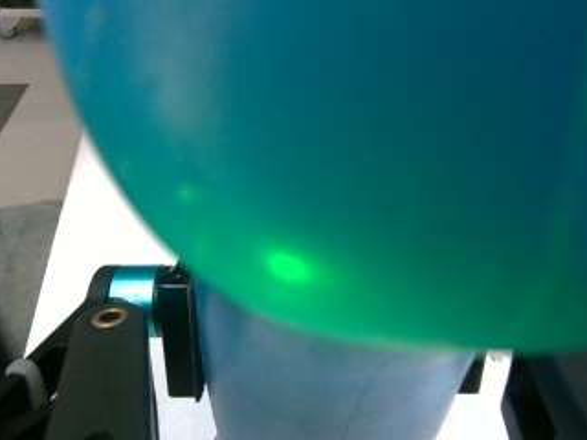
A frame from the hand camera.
depth to the spot at (33, 307) ... 32.9 cm
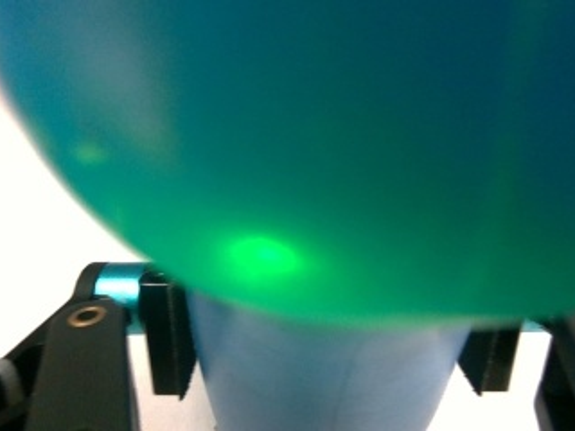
depth to the spot at (529, 392) ... 15.3 cm
